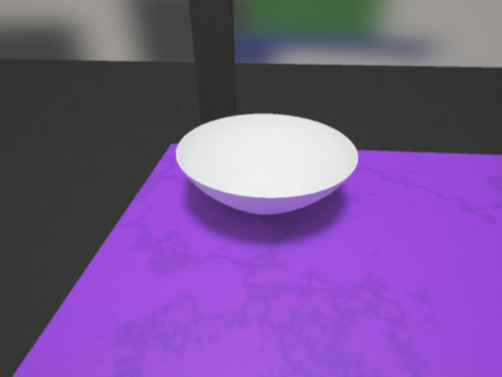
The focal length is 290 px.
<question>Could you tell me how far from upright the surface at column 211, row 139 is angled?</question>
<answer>About 35 degrees</answer>
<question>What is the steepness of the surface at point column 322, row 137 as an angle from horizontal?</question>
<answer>About 59 degrees</answer>
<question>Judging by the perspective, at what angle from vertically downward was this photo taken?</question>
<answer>About 55 degrees</answer>
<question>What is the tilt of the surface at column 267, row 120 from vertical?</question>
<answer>About 23 degrees</answer>
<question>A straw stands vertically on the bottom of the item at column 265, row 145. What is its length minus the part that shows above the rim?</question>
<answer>About 0.077 metres</answer>
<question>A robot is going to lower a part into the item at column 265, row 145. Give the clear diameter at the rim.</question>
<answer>About 0.241 metres</answer>
